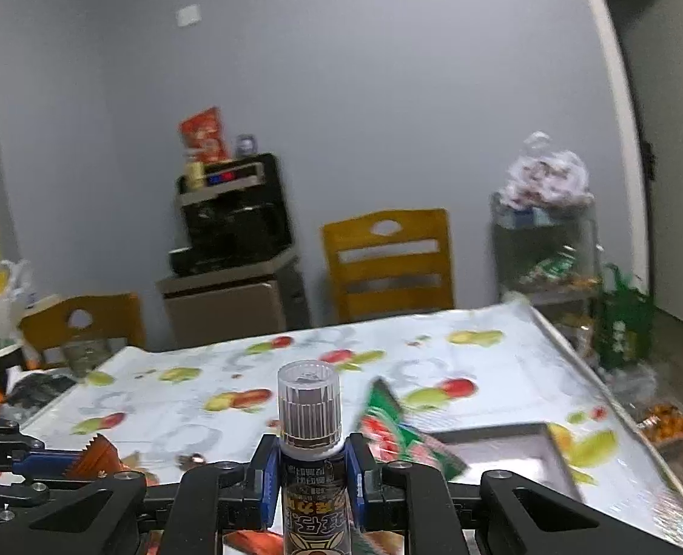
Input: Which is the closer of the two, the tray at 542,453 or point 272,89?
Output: Pretty sure it's the tray at 542,453.
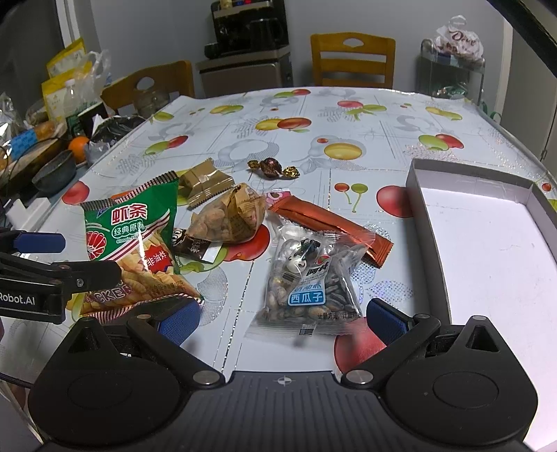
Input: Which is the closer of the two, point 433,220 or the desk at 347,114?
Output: Pretty sure it's point 433,220.
